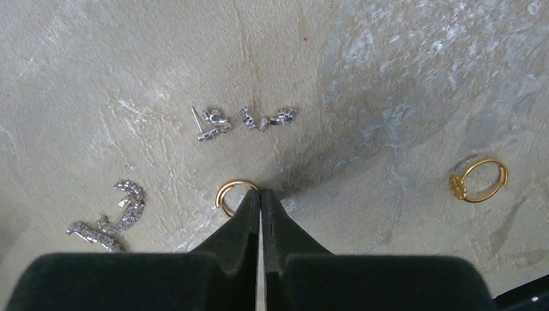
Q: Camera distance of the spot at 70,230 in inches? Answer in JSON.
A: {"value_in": 6.4}
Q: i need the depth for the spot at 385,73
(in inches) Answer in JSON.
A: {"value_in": 5.0}
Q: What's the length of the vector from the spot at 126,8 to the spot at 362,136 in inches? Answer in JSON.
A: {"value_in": 4.1}
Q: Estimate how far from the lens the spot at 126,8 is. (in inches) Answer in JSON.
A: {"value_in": 4.7}
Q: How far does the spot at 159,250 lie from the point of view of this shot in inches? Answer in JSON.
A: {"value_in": 6.6}
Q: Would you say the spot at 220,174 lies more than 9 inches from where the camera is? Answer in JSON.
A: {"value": false}
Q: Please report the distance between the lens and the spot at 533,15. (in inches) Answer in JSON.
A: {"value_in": 4.6}
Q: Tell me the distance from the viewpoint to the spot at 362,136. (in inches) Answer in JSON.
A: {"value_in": 5.4}
